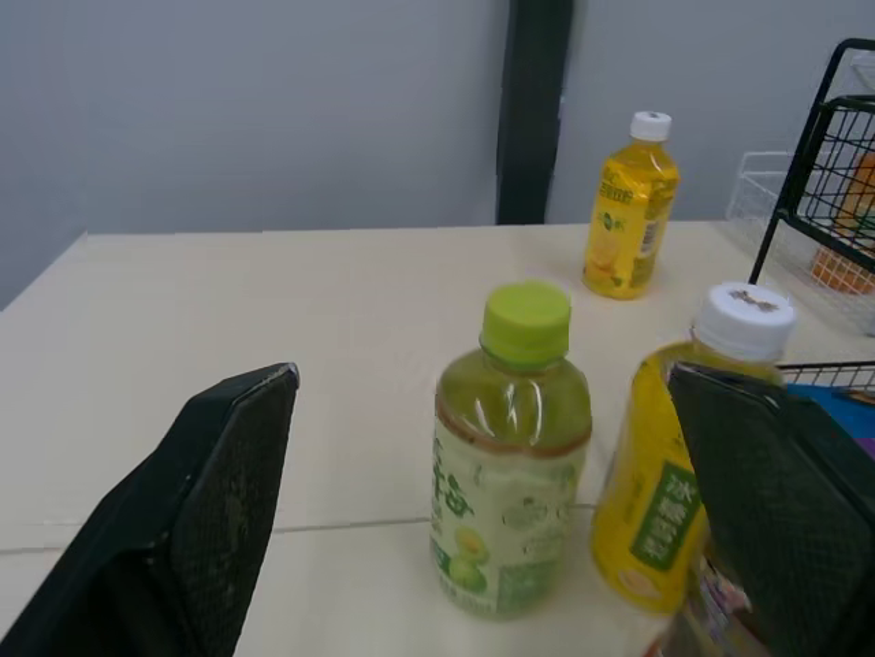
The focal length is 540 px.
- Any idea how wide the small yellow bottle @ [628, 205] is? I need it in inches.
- ~2.5 inches.
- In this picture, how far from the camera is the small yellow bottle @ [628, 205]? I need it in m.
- ~0.450 meters.
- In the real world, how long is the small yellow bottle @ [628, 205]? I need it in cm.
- ~15.9 centimeters.
